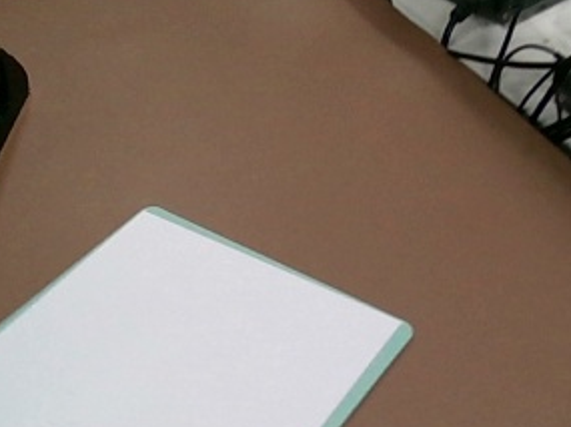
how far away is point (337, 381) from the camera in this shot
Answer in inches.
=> 16.7 in
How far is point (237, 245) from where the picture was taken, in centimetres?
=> 52.0 cm
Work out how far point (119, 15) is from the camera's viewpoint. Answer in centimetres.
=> 80.5 cm
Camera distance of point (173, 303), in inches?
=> 19.1 in
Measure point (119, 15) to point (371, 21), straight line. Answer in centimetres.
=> 25.7 cm
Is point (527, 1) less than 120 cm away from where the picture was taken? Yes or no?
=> yes
